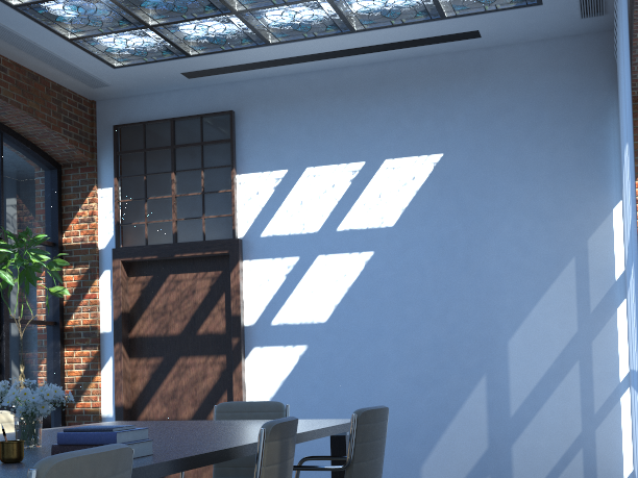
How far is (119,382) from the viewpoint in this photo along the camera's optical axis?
30.2ft

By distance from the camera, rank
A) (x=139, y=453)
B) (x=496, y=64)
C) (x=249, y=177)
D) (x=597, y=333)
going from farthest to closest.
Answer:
(x=249, y=177) > (x=496, y=64) > (x=597, y=333) > (x=139, y=453)

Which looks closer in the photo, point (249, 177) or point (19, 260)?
point (19, 260)

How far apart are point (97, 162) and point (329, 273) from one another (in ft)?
9.22

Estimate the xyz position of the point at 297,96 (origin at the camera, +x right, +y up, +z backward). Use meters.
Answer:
(-0.21, 1.37, -9.10)

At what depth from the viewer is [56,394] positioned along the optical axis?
3.92 meters

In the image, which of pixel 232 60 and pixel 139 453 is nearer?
pixel 139 453

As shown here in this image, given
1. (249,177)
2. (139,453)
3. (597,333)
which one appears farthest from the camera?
(249,177)

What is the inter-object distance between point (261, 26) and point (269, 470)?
5203 millimetres

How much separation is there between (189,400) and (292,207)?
2175mm

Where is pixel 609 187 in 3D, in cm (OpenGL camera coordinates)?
(250, 43, -810)

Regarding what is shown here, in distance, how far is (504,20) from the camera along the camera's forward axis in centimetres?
796

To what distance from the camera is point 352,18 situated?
7829 millimetres

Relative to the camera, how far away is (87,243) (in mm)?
9547

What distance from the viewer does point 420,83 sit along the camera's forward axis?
8734mm

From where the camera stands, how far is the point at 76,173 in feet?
31.8

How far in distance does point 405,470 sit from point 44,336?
3.89m

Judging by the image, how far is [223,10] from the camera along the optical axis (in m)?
7.59

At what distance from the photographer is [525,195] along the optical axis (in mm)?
8308

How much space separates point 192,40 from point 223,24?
45 centimetres

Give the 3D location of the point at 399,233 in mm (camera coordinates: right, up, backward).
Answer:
(746, 43, -8609)

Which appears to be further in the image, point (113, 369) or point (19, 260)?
point (113, 369)

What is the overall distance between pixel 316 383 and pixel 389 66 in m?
3.05
